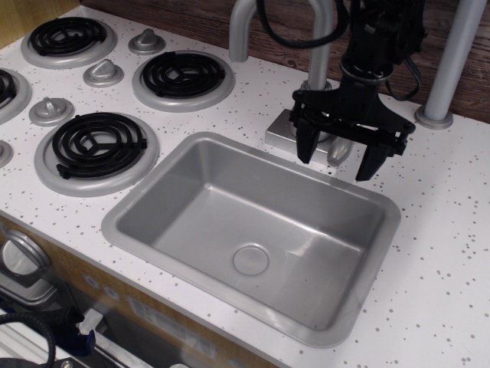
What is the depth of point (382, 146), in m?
0.382
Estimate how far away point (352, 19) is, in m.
0.336
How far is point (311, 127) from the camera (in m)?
0.397
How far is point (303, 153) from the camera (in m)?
0.423
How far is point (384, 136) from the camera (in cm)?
38.4
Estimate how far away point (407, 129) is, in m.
0.373
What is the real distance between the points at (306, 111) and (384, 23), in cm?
9.9
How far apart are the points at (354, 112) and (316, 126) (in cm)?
4.1
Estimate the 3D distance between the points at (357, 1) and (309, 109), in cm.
9.9
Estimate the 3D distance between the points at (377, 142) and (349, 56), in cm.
8.0
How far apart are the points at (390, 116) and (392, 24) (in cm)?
8.2
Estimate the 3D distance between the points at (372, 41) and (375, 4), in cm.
5.2
